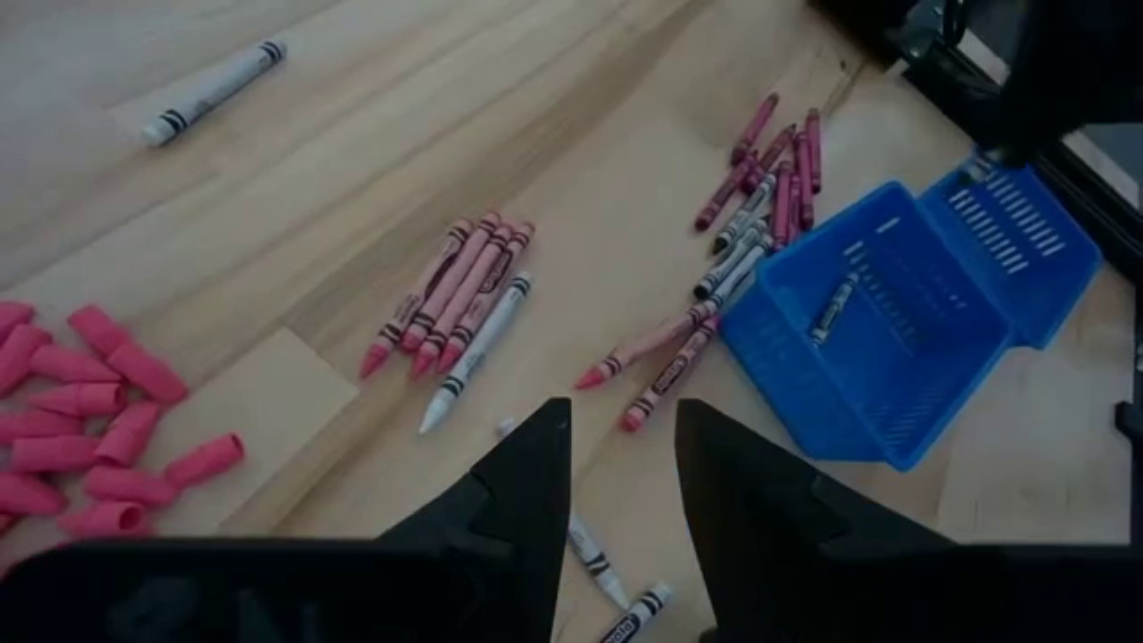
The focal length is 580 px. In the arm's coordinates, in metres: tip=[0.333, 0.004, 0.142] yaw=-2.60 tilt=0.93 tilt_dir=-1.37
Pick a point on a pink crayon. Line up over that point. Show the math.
Pink crayon: at (422, 322)
Going straight down, the gripper lands at: (451, 541)
Error right in the picture ≈ -0.024 m
Error up in the picture ≈ 0.088 m
Picture right, in the arm's axes = (cos(yaw), sin(yaw)) = (cos(-2.60), sin(-2.60)) = (-0.857, -0.516)
Picture up, in the arm's axes = (-sin(yaw), cos(yaw)) = (0.516, -0.857)
Move = error right × picture right + error up × picture up = -0.024 × (-0.857, -0.516) + 0.088 × (0.516, -0.857) = (0.066, -0.063) m
Target = tip + move = (0.333, 0.004) + (0.066, -0.063) = (0.399, -0.059) m
Distance to move = √(0.066² + (-0.063)²) = 0.091 m
Lined up to begin with (within 0.02 m)? 0.091 ≥ 0.02, so no
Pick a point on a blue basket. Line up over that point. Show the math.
Blue basket: at (883, 354)
Going straight down, the gripper lands at: (451, 541)
Error right in the picture ≈ 0.256 m
Error up in the picture ≈ 0.123 m
Picture right, in the arm's axes = (cos(yaw), sin(yaw)) = (cos(-2.60), sin(-2.60)) = (-0.857, -0.516)
Picture up, in the arm's axes = (-sin(yaw), cos(yaw)) = (0.516, -0.857)
Move = error right × picture right + error up × picture up = 0.256 × (-0.857, -0.516) + 0.123 × (0.516, -0.857) = (-0.156, -0.238) m
Target = tip + move = (0.333, 0.004) + (-0.156, -0.238) = (0.177, -0.234) m
Distance to move = √((-0.156)² + (-0.238)²) = 0.285 m
Lined up to begin with (within 0.02 m)? 0.285 ≥ 0.02, so no
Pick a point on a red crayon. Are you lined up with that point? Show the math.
Red crayon: at (386, 340)
Going straight down, the gripper lands at: (451, 541)
Error right in the picture ≈ -0.037 m
Error up in the picture ≈ 0.077 m
Picture right, in the arm's axes = (cos(yaw), sin(yaw)) = (cos(-2.60), sin(-2.60)) = (-0.857, -0.516)
Picture up, in the arm's axes = (-sin(yaw), cos(yaw)) = (0.516, -0.857)
Move = error right × picture right + error up × picture up = -0.037 × (-0.857, -0.516) + 0.077 × (0.516, -0.857) = (0.071, -0.047) m
Target = tip + move = (0.333, 0.004) + (0.071, -0.047) = (0.404, -0.043) m
Distance to move = √(0.071² + (-0.047)²) = 0.085 m
Lined up (within 0.02 m)? 0.085 ≥ 0.02, so no
